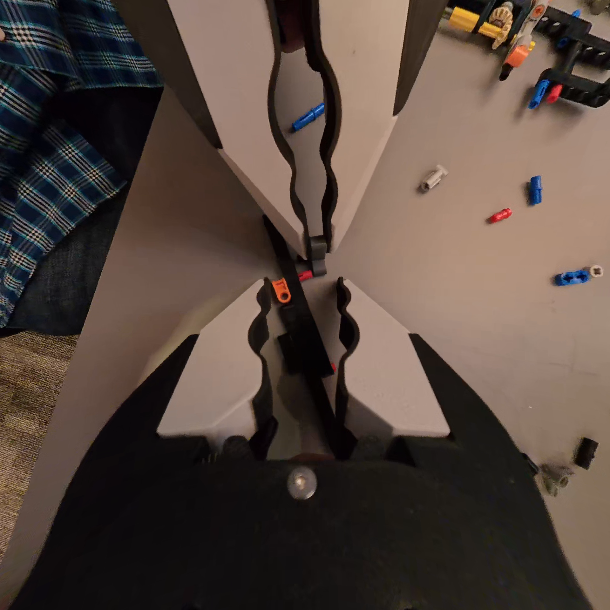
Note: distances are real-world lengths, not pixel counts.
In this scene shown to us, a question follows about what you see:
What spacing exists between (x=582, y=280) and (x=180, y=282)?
0.237m

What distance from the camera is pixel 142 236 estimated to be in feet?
0.532

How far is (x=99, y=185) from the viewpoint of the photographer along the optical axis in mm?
185

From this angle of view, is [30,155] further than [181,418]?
Yes

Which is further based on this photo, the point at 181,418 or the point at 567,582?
the point at 181,418

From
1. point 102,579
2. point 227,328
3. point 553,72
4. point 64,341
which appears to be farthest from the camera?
point 64,341

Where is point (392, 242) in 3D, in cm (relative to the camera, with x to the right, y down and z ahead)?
(5.4, -3.8, 15.7)

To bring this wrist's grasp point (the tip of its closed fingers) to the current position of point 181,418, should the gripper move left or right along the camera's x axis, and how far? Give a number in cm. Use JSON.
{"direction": "left", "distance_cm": 3.2}

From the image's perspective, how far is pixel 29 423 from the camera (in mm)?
843

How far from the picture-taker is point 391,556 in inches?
1.60

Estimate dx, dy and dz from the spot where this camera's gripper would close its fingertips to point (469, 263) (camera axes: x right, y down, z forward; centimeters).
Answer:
(9.9, -1.0, 0.2)

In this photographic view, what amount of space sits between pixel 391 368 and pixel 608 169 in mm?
204

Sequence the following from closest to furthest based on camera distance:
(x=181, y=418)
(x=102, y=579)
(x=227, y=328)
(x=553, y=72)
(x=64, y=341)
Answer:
(x=102, y=579) < (x=181, y=418) < (x=227, y=328) < (x=553, y=72) < (x=64, y=341)

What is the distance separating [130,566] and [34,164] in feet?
0.826

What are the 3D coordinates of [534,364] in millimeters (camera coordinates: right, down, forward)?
(132, 34, 147)

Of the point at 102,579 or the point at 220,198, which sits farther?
the point at 220,198

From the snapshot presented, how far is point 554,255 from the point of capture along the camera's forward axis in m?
0.153

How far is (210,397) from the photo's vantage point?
0.069 meters

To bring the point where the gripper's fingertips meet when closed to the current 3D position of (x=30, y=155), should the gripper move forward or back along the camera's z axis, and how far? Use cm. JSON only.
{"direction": "forward", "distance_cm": 2.4}

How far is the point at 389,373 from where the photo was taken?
78 mm

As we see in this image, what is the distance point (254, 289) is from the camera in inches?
4.62

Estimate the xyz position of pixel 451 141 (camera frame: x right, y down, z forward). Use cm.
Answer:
(9.2, -10.3, 16.2)

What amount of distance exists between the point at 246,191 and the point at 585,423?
9.44 inches

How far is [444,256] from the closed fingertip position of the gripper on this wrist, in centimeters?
8.6

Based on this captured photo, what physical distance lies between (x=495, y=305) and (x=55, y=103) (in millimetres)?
332

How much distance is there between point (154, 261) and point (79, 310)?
0.322ft

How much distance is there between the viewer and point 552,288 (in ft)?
0.496
